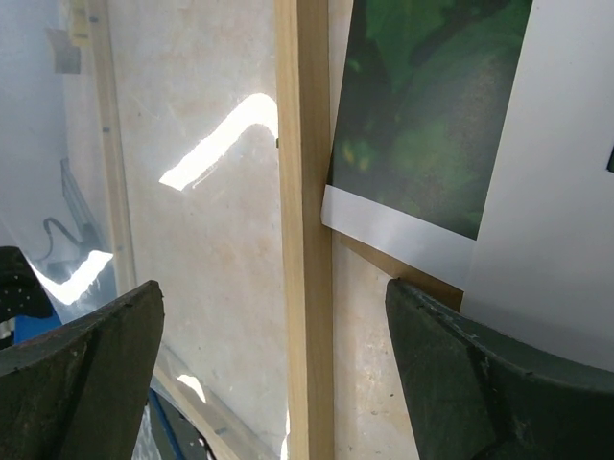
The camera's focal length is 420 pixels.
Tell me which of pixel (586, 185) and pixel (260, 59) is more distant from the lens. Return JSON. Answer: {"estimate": "pixel (260, 59)"}
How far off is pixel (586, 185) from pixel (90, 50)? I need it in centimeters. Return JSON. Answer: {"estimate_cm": 49.5}
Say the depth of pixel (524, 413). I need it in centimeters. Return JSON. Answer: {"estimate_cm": 6.8}
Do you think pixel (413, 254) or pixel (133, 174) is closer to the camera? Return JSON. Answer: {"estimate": "pixel (413, 254)"}
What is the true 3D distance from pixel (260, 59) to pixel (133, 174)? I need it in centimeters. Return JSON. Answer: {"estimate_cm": 24.5}
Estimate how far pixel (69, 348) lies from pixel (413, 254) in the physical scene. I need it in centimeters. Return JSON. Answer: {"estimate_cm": 10.4}
